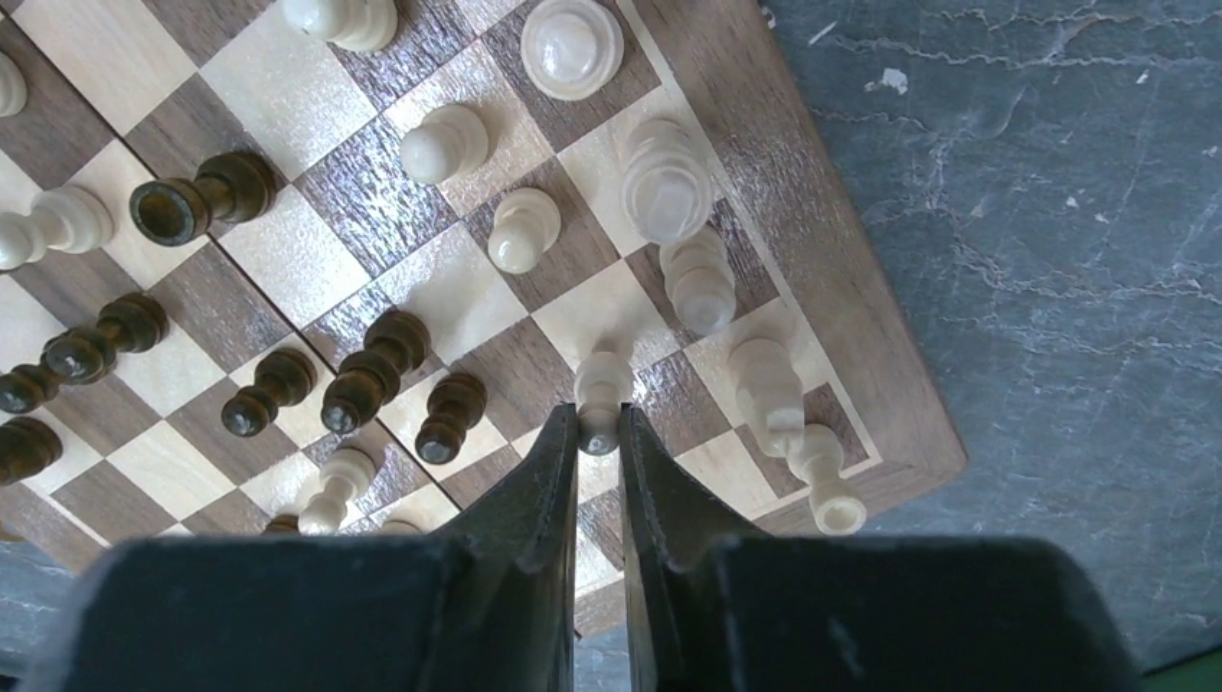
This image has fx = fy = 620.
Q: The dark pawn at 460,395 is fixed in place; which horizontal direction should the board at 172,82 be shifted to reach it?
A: right
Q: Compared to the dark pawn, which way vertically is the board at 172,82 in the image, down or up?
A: up
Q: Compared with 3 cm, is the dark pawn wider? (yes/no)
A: no
